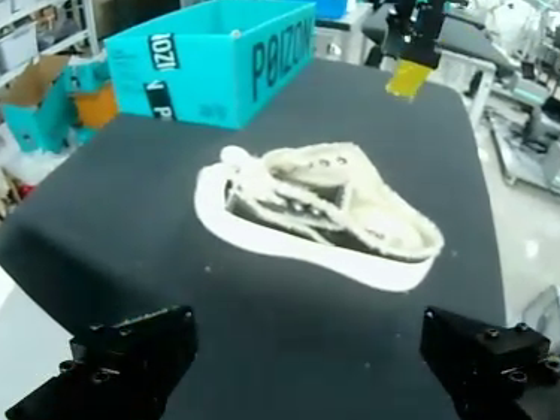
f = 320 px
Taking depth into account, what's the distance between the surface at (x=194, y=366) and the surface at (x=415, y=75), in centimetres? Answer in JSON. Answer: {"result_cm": 29.2}
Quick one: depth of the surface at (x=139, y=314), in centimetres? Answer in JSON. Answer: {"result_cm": 27.5}
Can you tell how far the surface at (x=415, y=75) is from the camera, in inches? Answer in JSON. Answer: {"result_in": 7.8}
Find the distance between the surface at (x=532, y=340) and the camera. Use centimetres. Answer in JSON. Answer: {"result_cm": 5.8}
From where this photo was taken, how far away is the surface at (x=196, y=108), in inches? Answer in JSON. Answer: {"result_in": 19.3}
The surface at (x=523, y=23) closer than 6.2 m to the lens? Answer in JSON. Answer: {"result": true}
